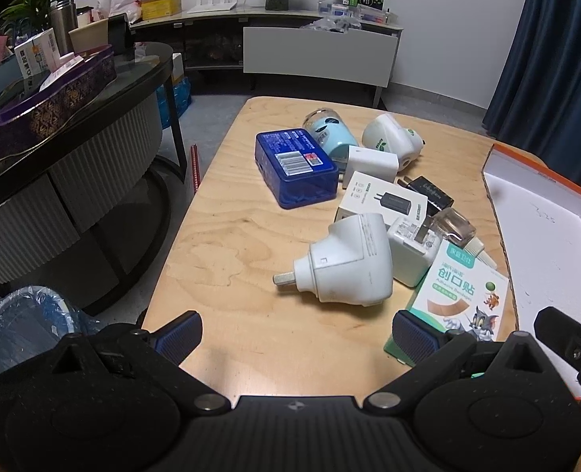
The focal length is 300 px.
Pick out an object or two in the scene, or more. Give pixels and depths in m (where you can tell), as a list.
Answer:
- wooden table [228, 229]: 0.235 m
- black adapter [429, 195]: 0.244 m
- dark oval coffee table [129, 88]: 0.323 m
- blue plastic box [294, 167]: 0.239 m
- green bandage box [461, 302]: 0.161 m
- clear refill bottle [457, 229]

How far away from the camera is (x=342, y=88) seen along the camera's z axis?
1246 millimetres

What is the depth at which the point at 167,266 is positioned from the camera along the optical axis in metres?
0.208

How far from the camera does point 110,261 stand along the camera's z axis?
1.651ft

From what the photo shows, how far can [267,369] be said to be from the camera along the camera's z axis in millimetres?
165

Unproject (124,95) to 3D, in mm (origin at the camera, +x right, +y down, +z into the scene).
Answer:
(-222, -189, 319)

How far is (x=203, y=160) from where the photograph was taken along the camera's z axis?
2.781 feet

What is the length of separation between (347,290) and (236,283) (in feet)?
0.261

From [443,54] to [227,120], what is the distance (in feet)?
3.401

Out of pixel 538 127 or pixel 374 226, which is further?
pixel 538 127

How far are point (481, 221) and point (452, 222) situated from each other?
0.265ft

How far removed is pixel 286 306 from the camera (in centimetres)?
19.4

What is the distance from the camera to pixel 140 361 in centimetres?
7.3

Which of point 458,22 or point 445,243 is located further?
point 458,22

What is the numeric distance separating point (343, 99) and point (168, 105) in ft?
2.678

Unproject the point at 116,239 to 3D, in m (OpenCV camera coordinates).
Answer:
(-0.415, 0.006, 0.620)

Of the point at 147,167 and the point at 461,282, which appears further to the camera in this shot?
the point at 147,167

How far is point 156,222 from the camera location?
0.664m
